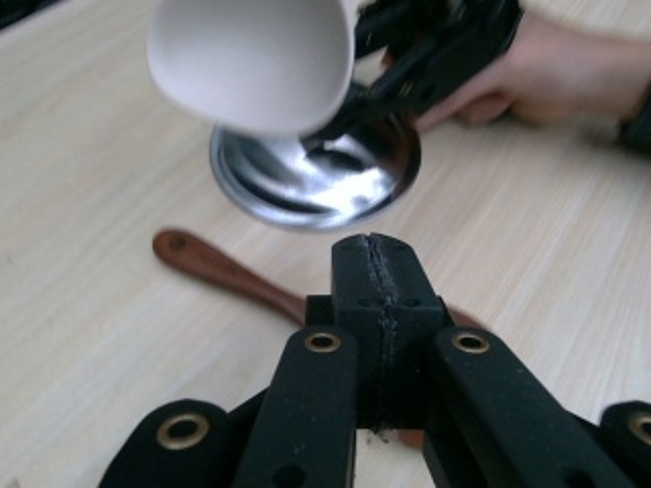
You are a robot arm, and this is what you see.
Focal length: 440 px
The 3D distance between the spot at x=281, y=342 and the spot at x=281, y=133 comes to 4.6 inches.
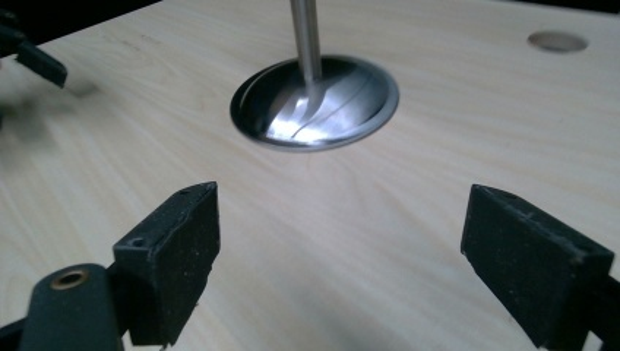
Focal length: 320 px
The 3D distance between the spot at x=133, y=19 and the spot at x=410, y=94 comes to 17.6 inches.
